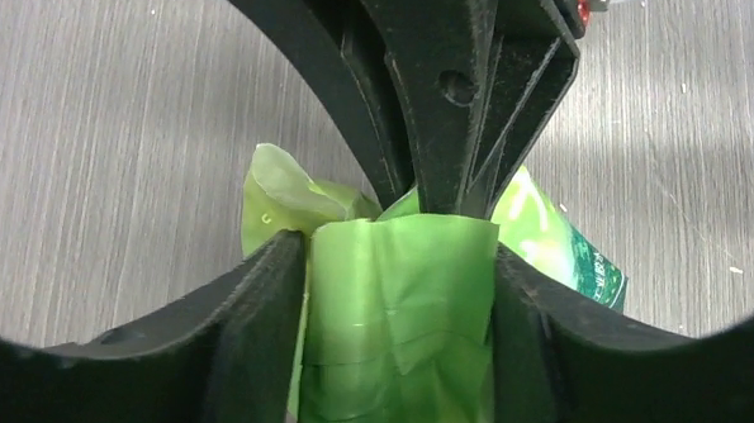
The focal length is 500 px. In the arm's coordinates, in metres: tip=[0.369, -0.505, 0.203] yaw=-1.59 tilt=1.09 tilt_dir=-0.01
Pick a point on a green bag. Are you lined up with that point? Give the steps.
Green bag: pixel (398, 360)
Spot straight below the gripper: (396, 271)
Gap right in the picture ≈ 0.003 m
Gap up in the picture ≈ -0.031 m
Picture right, in the arm's axes = (cos(yaw), sin(yaw)) = (cos(-1.59), sin(-1.59)) = (-0.019, -1.000)
Picture up, in the arm's axes = (-sin(yaw), cos(yaw)) = (1.000, -0.019)
Move = gap right × picture right + gap up × picture up = 0.003 × (-0.019, -1.000) + (-0.031) × (1.000, -0.019) = (-0.031, -0.002) m
Goal = tip + move = (0.369, -0.505) + (-0.031, -0.002) = (0.338, -0.507) m
Length of the move = √((-0.031)² + (-0.002)²) = 0.031 m
Lined up (within 0.02 m)? 0.031 ≥ 0.02, so no
